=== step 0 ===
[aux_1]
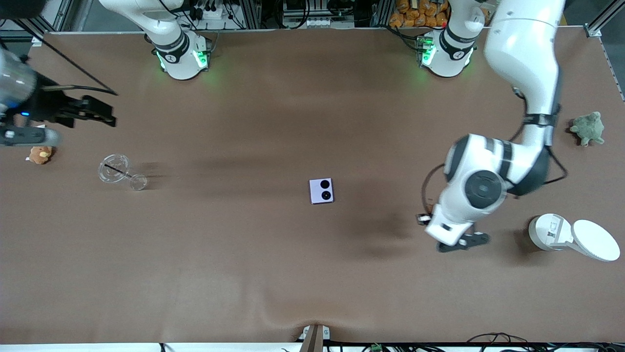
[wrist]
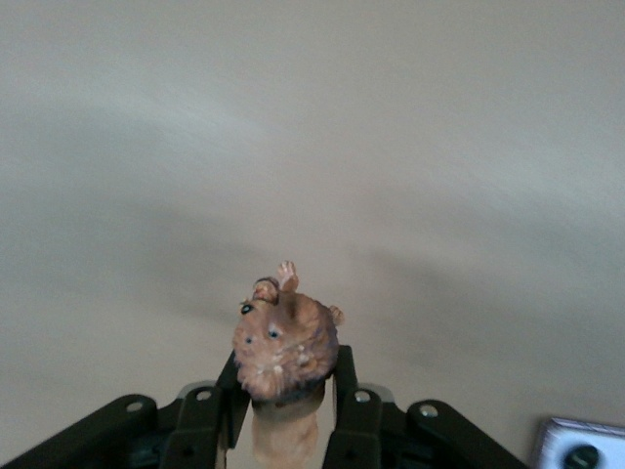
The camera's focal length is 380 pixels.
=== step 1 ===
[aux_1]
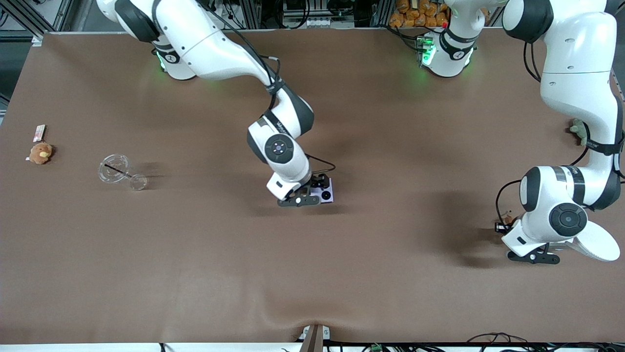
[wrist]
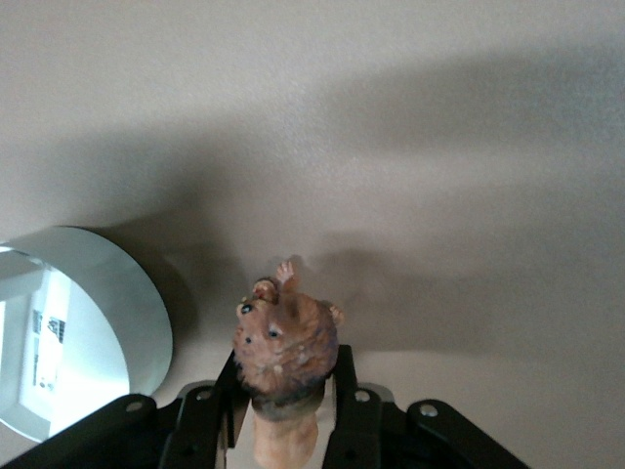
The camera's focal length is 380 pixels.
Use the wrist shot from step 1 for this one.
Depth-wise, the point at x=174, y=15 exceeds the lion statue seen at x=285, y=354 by 1.9 in.
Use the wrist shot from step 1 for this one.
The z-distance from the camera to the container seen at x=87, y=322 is 6.9 in.
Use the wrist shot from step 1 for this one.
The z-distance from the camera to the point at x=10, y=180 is 8.1 in.
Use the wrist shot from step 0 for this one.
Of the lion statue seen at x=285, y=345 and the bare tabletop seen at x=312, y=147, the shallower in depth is the lion statue.
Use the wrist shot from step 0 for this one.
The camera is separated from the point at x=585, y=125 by 10.0 in.
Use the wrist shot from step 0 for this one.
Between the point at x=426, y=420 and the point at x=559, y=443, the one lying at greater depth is the point at x=559, y=443.
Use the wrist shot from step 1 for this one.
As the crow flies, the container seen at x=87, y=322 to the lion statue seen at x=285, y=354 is 4.5 in.
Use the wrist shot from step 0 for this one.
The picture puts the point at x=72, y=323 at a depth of 12.3 in.
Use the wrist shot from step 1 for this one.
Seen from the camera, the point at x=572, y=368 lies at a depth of 6.5 in.
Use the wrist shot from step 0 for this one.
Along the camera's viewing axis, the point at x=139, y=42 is 10.6 in out.
